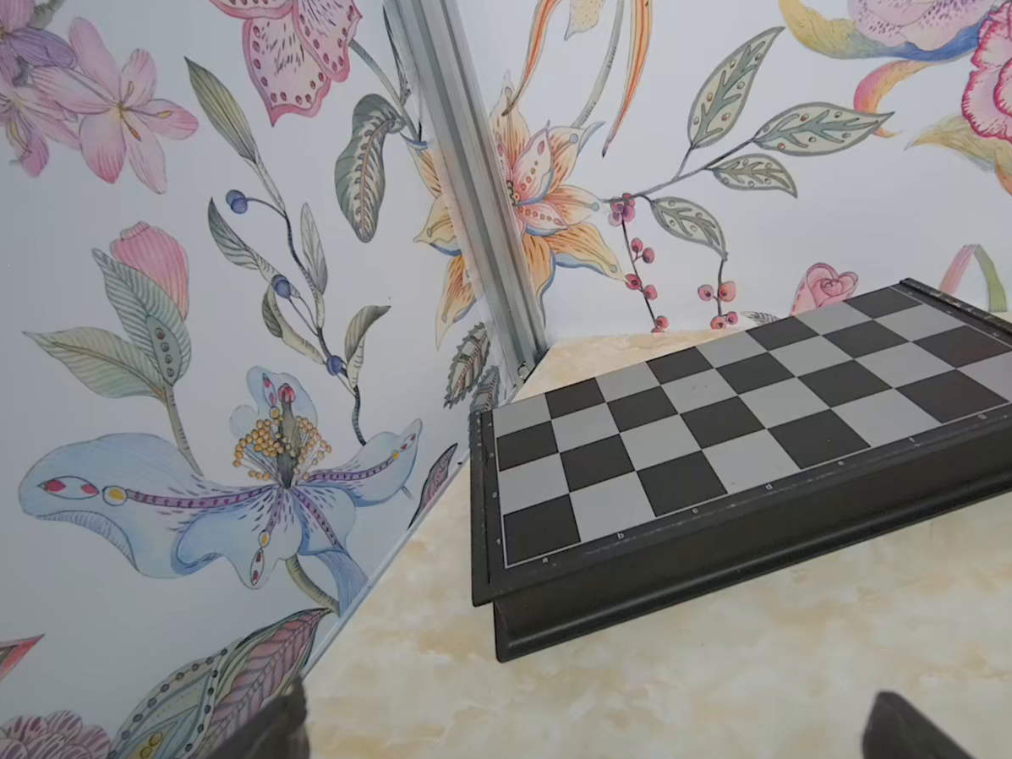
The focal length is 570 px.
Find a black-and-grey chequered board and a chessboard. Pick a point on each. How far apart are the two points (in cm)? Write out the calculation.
Black-and-grey chequered board: pixel (632, 445), depth ≈ 31.2 cm
Chessboard: pixel (768, 445), depth ≈ 28.6 cm
Difference in the image plane ≈ 6.6 cm
Depth difference = 31.2 − 28.6 = 2.6 cm
Total distance = √(difference in the image plane² + depth difference²) = √(6.6² + 2.6²) = 7.1 cm
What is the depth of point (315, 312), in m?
0.367
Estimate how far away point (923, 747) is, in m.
0.081
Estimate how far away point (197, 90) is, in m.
0.301
